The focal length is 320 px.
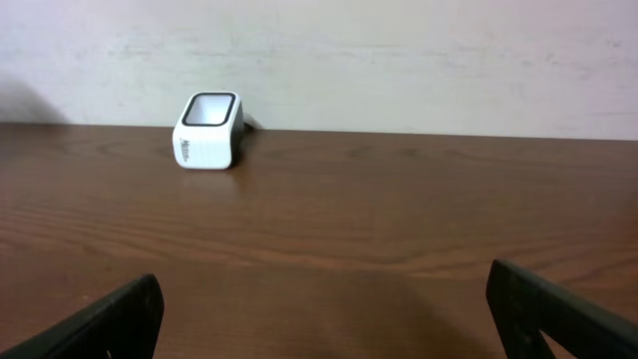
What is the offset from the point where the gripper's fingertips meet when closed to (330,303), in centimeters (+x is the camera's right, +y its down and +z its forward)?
(1.3, 7.7, 19.2)

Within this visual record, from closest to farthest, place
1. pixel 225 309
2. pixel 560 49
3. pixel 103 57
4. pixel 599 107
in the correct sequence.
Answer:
pixel 225 309 < pixel 560 49 < pixel 599 107 < pixel 103 57

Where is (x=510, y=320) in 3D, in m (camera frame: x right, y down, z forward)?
(0.051, 0.037, 0.084)

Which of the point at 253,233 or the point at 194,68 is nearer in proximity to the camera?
the point at 253,233

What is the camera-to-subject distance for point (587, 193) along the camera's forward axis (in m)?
0.429

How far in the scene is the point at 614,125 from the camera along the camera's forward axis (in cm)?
54.9

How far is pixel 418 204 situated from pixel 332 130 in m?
0.256

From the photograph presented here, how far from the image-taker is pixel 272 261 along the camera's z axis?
1.084 ft

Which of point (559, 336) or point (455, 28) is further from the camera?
point (455, 28)

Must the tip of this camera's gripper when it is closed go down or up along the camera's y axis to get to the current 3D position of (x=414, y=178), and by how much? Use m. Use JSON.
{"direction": "up", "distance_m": 0.035}

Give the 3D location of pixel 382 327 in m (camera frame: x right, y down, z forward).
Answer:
(0.055, 0.123, 0.266)

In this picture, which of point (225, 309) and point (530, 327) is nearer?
point (530, 327)

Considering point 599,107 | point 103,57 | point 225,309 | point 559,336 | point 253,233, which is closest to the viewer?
point 559,336

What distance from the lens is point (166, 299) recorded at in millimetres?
292

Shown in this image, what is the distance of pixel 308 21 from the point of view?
0.521 meters

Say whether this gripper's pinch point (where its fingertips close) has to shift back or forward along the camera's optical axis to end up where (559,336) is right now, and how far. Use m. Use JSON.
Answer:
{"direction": "back", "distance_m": 0.027}

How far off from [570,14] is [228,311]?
0.610m

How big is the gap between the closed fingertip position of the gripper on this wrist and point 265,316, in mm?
204

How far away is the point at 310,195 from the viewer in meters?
0.432

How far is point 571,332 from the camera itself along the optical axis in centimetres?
6.4

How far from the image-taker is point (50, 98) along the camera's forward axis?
645 millimetres

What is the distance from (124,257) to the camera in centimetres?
33.7

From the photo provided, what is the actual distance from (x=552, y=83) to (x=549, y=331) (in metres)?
0.599

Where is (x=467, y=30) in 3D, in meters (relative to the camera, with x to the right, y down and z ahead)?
(0.236, -0.230, 0.501)

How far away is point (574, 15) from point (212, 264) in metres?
0.607

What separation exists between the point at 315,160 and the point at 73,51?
497mm

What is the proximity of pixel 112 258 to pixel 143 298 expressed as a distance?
0.306m
